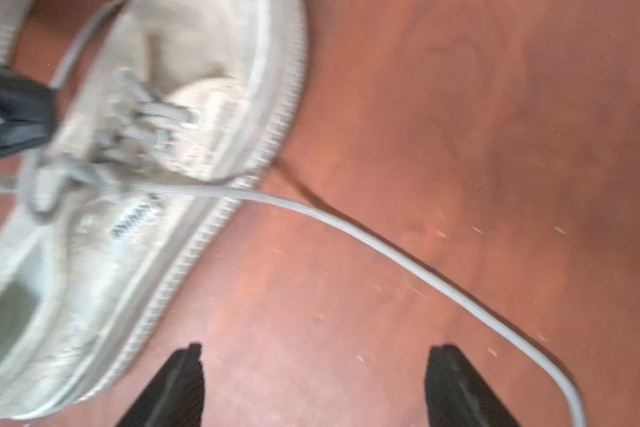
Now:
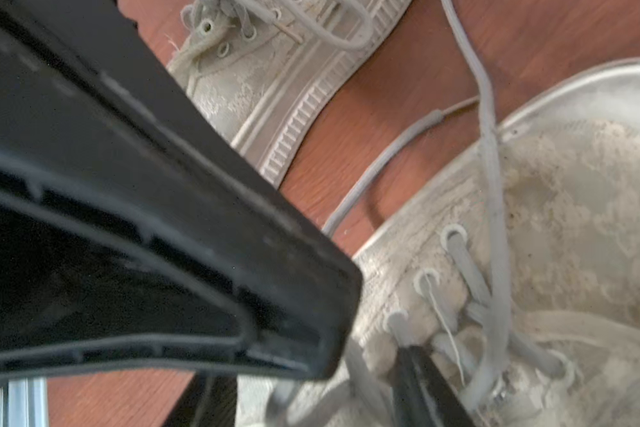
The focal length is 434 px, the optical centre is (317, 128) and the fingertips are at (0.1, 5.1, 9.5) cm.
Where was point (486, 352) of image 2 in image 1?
[155, 125]
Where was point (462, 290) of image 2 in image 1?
[133, 100]
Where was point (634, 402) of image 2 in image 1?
[225, 113]
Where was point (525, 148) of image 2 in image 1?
[151, 5]
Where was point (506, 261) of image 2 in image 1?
[154, 73]
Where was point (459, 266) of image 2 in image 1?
[129, 89]
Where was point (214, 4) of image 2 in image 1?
out of view
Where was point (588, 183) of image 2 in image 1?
[188, 13]
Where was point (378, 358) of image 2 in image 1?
[90, 156]
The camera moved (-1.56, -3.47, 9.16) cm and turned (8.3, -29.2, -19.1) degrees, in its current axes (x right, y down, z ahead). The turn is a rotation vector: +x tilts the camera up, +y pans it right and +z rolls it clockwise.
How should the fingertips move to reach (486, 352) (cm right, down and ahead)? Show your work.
Match in image 1: (155, 125)
Lens distortion: small, but non-square pixels can throw off triangulation
Depth by eye ≈ 11.7 cm
Right of the camera ≈ 4.6 cm
Down from the camera ≈ 5.6 cm
From the fingertips = (right, down, depth) - fingertips = (4.6, 5.6, 11.7) - (0.1, 5.1, 9.5) = (4.5, 0.5, 2.2) cm
Would the fingertips close on that exact spot? no
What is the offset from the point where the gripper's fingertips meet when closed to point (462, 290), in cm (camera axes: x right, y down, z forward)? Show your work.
Match in image 1: (133, 100)
Lens distortion: small, but non-square pixels can throw off triangulation
Depth by eye ≈ 12.6 cm
Right of the camera ≈ 4.2 cm
Down from the camera ≈ 4.4 cm
From the fingertips = (right, down, depth) - fingertips = (4.2, 4.4, 12.6) - (0.1, 5.1, 9.5) = (4.1, -0.7, 3.1) cm
Would the fingertips close on that exact spot? no
